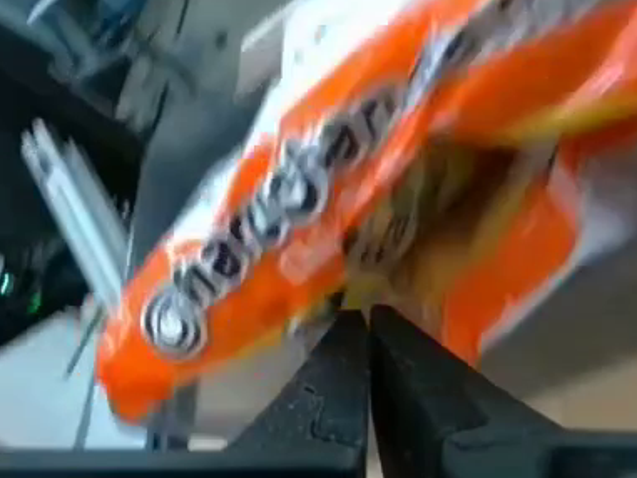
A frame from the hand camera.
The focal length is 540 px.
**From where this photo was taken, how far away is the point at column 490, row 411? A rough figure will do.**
7 centimetres

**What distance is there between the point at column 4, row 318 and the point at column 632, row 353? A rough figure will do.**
45 centimetres

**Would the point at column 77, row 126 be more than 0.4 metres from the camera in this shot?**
No

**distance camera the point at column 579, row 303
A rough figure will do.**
16 centimetres

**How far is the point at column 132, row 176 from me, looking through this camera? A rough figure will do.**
30 centimetres

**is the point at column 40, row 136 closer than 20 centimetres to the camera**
No

